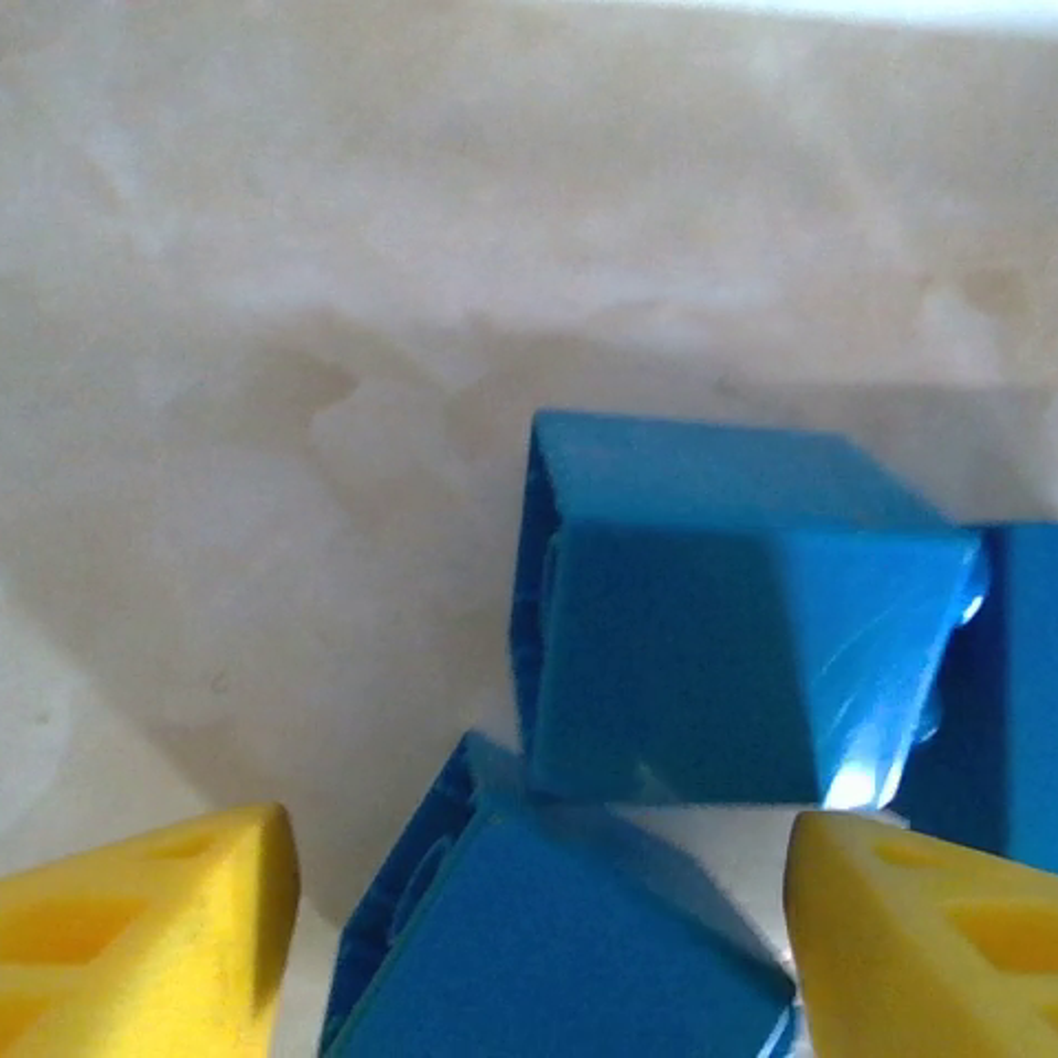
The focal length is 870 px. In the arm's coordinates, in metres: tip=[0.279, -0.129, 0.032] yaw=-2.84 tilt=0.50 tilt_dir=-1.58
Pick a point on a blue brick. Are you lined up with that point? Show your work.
Blue brick: pixel (569, 948)
Spot straight below the gripper: (541, 852)
Gap right in the picture ≈ 0.000 m
Gap up in the picture ≈ -0.006 m
Picture right, in the arm's axes = (cos(yaw), sin(yaw)) = (cos(-2.84), sin(-2.84)) = (-0.955, -0.297)
Picture up, in the arm's axes = (-sin(yaw), cos(yaw)) = (0.297, -0.955)
Move = gap right × picture right + gap up × picture up = 0.000 × (-0.955, -0.297) + (-0.006) × (0.297, -0.955) = (-0.002, 0.006) m
Goal = tip + move = (0.279, -0.129) + (-0.002, 0.006) = (0.277, -0.123) m
Length of the move = √((-0.002)² + 0.006²) = 0.006 m
Lined up (within 0.02 m)? 0.006 < 0.02, so yes
